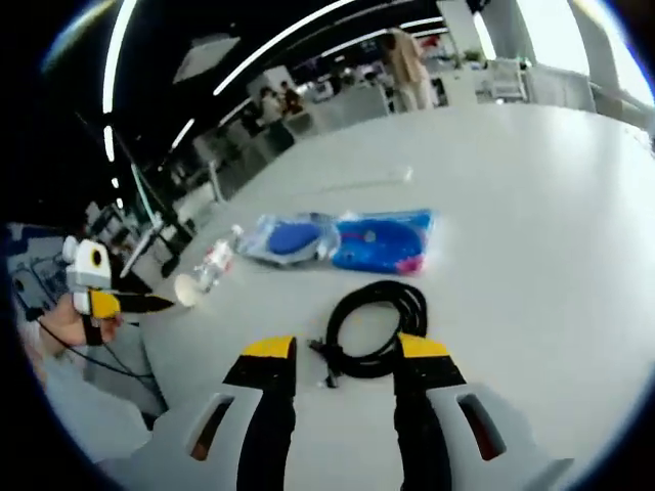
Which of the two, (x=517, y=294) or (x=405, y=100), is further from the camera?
(x=405, y=100)

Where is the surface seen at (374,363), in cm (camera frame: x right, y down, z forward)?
(3.3, 11.5, 17.7)

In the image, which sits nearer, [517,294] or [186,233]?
[517,294]

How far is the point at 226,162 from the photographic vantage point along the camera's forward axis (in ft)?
13.005

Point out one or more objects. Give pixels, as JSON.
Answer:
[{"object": "table", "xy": [553, 184]}]

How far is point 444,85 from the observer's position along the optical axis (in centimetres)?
206.2

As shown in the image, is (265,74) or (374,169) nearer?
(374,169)

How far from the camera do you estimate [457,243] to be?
0.242 metres

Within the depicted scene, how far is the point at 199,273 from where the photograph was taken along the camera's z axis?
1.192 feet

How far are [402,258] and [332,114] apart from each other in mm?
1069

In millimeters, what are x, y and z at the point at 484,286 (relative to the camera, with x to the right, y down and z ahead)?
(153, 49, 187)

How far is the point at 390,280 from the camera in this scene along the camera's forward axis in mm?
228

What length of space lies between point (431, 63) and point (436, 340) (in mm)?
3939

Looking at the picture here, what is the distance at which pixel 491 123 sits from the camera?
0.449 m

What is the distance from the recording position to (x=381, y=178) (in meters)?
0.431

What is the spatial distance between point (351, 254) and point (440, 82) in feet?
9.966

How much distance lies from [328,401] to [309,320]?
0.340 feet

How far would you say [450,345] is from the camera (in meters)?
0.163
